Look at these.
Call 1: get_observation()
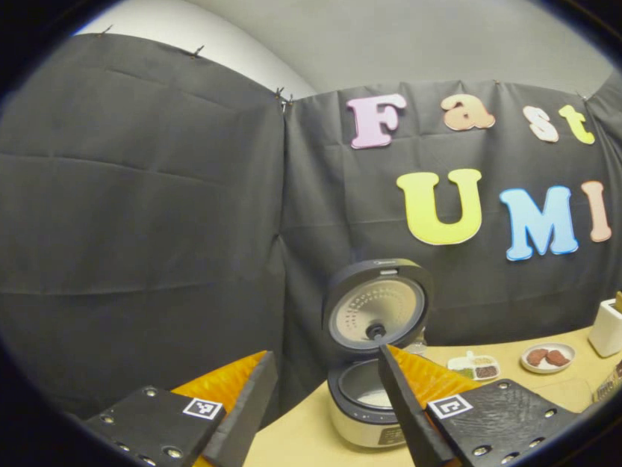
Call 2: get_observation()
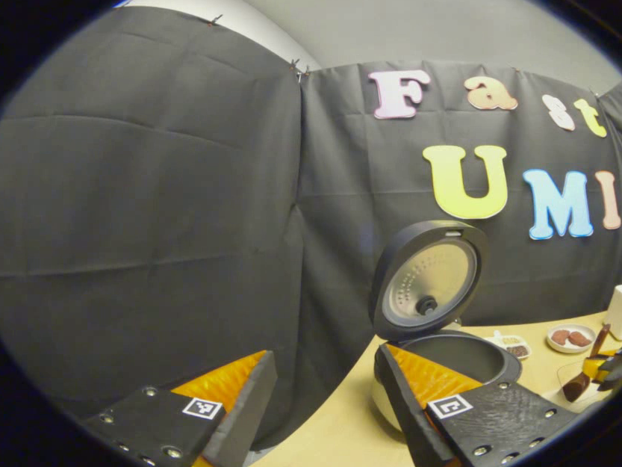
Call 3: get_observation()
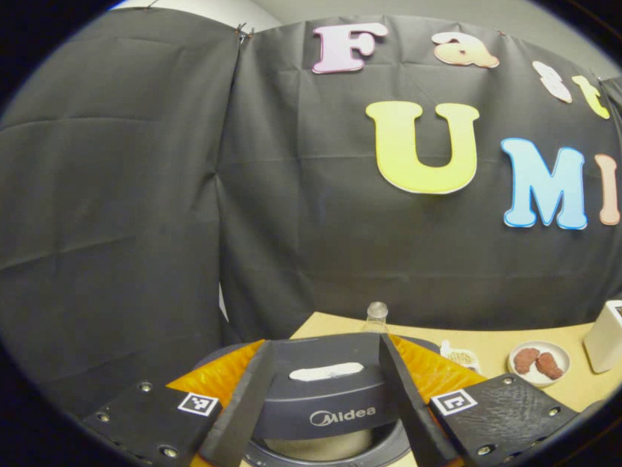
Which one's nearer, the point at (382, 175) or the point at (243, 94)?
The point at (382, 175)
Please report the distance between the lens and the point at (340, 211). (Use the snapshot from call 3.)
Approximately 71.2 cm
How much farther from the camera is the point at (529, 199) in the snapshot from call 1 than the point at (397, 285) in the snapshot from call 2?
27.2 cm
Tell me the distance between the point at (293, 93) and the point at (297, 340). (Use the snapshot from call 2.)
Approximately 141.2 cm
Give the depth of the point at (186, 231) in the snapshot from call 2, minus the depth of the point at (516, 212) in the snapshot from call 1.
-9.2 cm
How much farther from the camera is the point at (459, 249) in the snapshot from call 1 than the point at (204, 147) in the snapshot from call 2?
13.4 cm
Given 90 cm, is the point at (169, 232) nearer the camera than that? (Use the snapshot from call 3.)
Yes
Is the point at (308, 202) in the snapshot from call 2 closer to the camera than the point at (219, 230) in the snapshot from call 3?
No
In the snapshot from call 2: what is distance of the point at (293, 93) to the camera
Approximately 108.1 cm
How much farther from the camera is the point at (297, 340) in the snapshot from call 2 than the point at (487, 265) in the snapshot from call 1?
26.3 cm
